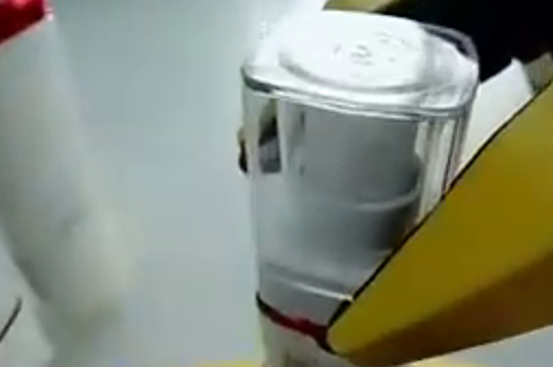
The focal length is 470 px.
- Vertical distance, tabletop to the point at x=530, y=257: 12 centimeters
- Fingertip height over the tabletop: 4 centimeters
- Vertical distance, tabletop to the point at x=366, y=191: 12 centimeters
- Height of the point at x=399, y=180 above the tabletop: 12 centimeters
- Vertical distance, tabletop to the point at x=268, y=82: 13 centimeters
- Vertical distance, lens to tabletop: 15 centimeters
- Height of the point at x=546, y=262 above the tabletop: 12 centimeters
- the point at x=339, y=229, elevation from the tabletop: 11 centimeters
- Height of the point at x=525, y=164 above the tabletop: 13 centimeters
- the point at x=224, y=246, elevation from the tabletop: 0 centimeters
